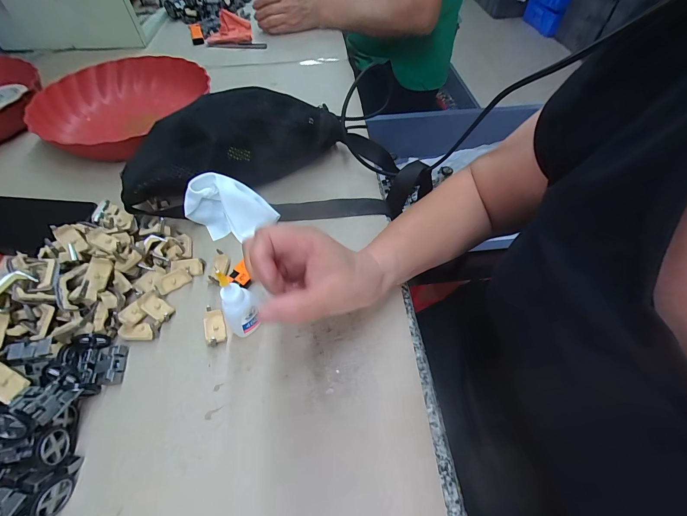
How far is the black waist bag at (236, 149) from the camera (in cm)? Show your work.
Edges: (121, 201), (336, 115)
Real size ≈ 28.8 cm
Apparent size = √((336 - 121)² + (201 - 115)²) = 232 px
Focal length ≈ 310 px
Distance from the camera = focal length · real size / apparent size = 310 · 28.8 / 232 = 38.5 cm
